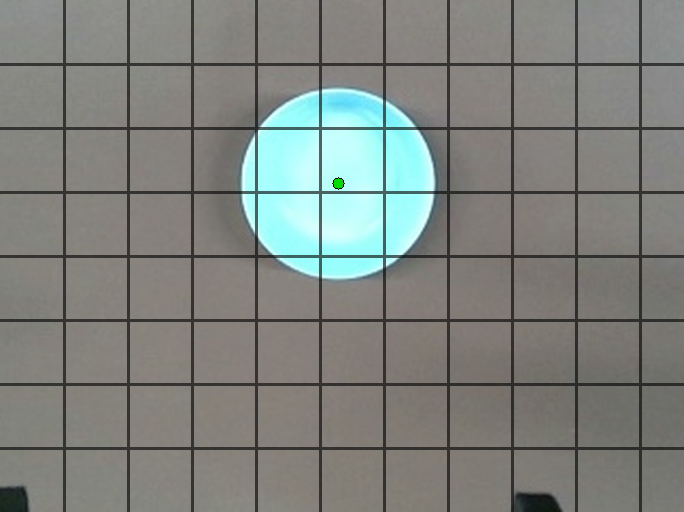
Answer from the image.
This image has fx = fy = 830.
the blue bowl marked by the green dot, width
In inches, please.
approximately 4.9 in

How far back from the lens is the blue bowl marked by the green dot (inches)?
approximately 21.4 in

